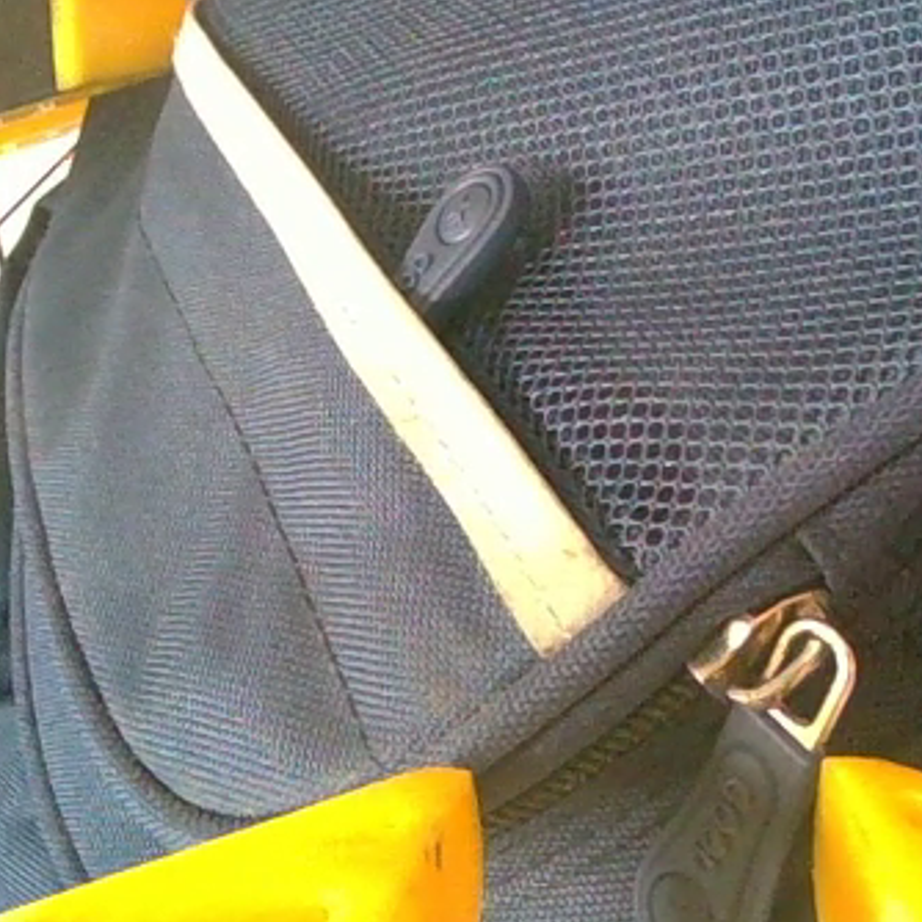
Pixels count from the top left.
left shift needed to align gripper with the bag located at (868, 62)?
No
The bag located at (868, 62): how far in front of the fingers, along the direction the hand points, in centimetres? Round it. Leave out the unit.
4
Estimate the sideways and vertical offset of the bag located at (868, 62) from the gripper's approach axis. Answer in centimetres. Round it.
right 2 / up 6
